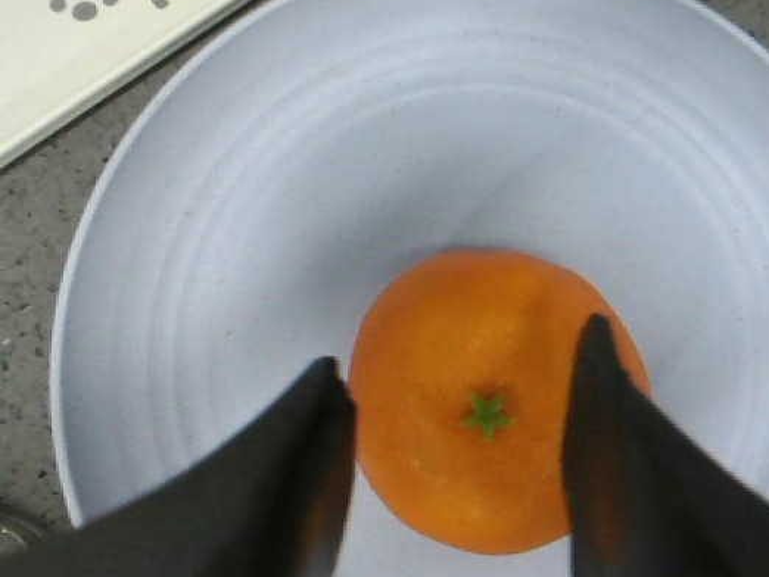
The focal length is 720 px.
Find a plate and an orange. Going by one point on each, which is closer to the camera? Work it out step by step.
Plate: at (545, 105), depth ~ 22.5 cm
Orange: at (466, 345), depth ~ 15.8 cm
Depths: 15.8 < 22.5
Closer: orange
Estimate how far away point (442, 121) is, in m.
0.22
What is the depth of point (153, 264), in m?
0.21
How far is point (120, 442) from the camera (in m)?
0.20
